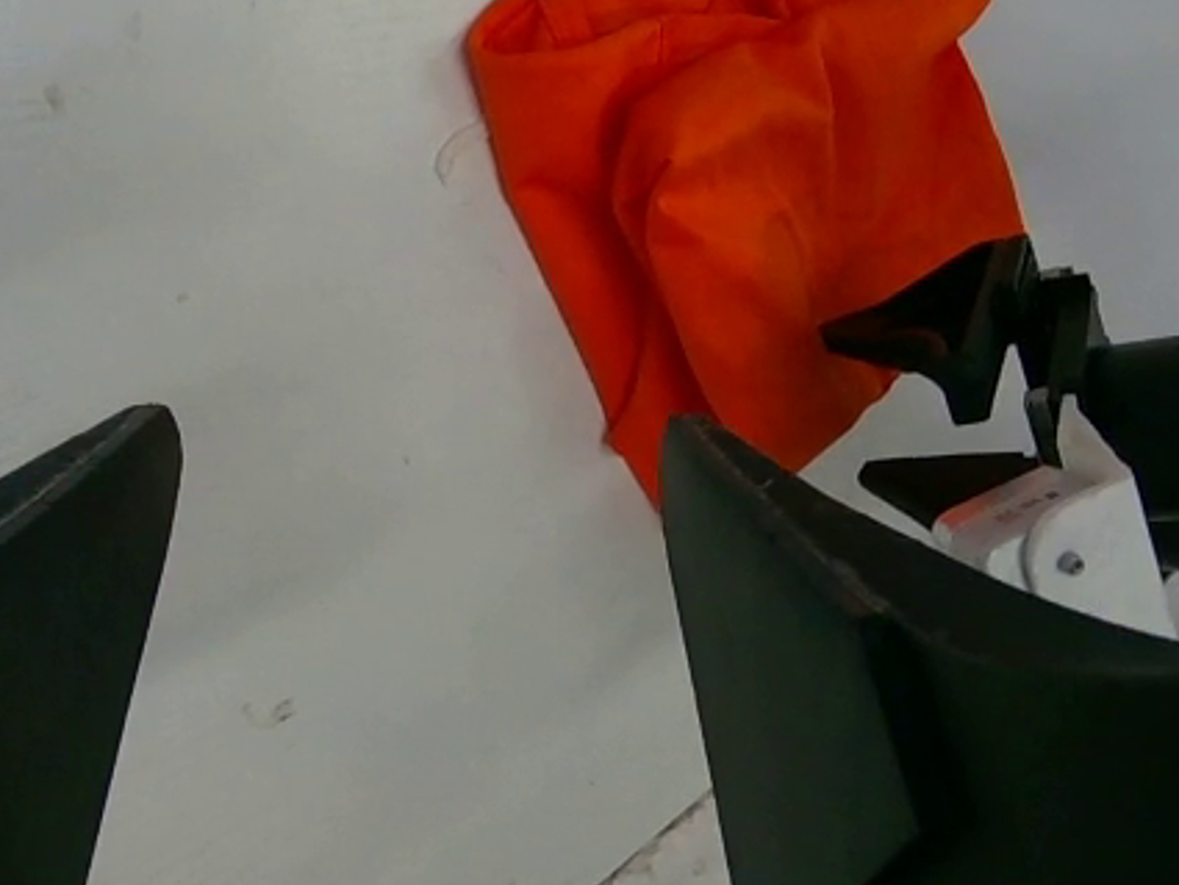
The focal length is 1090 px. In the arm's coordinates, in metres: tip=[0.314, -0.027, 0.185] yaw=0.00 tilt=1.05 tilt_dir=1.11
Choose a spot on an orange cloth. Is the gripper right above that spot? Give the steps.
Orange cloth: at (742, 131)
Spot straight below the gripper: (47, 377)
Offset right in the image ~ 0.224 m
Offset up in the image ~ 0.082 m
Image right, in the arm's axes = (cos(yaw), sin(yaw)) = (cos(0.00), sin(0.00)) = (1.000, 0.000)
Image up, in the arm's axes = (-sin(yaw), cos(yaw)) = (0.000, 1.000)
Move = offset right * image right + offset up * image up = 0.224 * (1.000, 0.000) + 0.082 * (0.000, 1.000) = (0.224, 0.082) m
New position = tip + move = (0.314, -0.027) + (0.224, 0.082) = (0.538, 0.055) m
Length of the move = sqrt(0.224**2 + 0.082**2) = 0.239 m
Lined up (within 0.02 m)? 0.239 >= 0.02, so no
